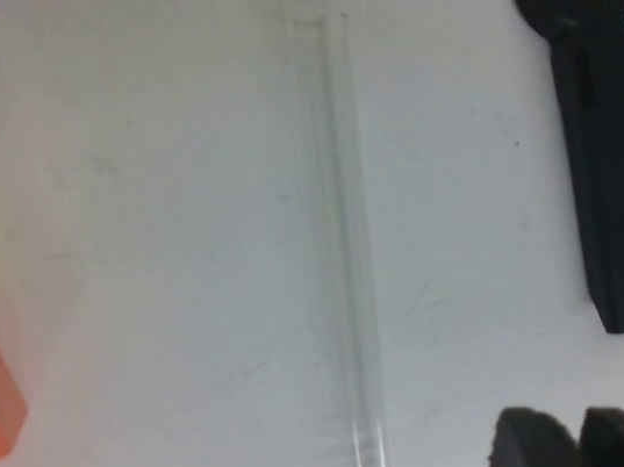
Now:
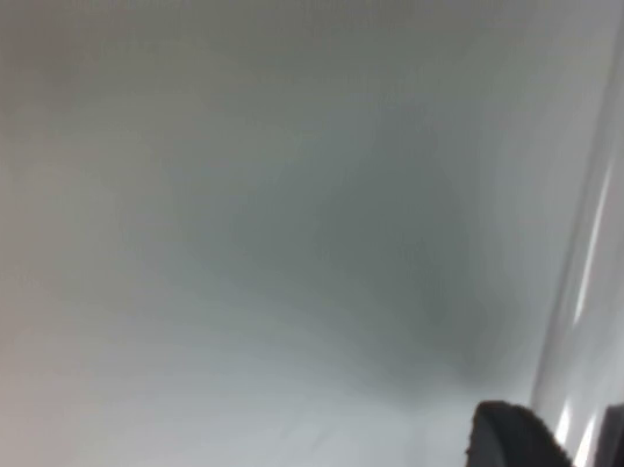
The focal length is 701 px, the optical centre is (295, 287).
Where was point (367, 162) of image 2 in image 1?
[307, 201]
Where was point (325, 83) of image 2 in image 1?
[282, 156]
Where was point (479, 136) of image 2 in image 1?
[370, 188]
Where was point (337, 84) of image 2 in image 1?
[289, 157]
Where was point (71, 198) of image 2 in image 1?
[137, 217]
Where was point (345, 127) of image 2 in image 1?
[294, 181]
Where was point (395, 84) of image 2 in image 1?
[321, 158]
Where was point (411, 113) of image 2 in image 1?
[331, 174]
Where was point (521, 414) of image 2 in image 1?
on the gripper
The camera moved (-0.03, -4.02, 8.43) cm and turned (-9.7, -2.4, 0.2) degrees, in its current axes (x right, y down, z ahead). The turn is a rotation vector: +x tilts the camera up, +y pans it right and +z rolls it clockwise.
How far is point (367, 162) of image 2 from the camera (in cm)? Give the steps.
Match in image 1: (307, 201)
Lens distortion: small
With the camera's turn undone = (307, 201) rotated by (9.7, 2.4, -0.2) degrees = (337, 76)
Disparity in y = 76 - 162 = -86 px
Pixels from centre = 76 - 287 = -211 px
Depth = (focal length * move down - pixels from centre * move ahead) / disparity = (701 * (-4.02) - (-211) * 8.43) / (-86) = (-2818.02 - (-1778.73)) / (-86) = -1039.29 / (-86) = 12.1 cm
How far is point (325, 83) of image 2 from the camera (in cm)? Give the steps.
Match in image 1: (282, 156)
Lens distortion: small
With the camera's turn undone = (282, 156) rotated by (9.7, 2.4, -0.2) degrees = (311, 28)
Disparity in y = 28 - 83 = -55 px
Pixels from centre = 28 - 287 = -259 px
Depth = (focal length * move down - pixels from centre * move ahead) / disparity = (701 * (-4.02) - (-259) * 8.43) / (-55) = (-2818.02 - (-2183.37)) / (-55) = -634.65 / (-55) = 11.5 cm
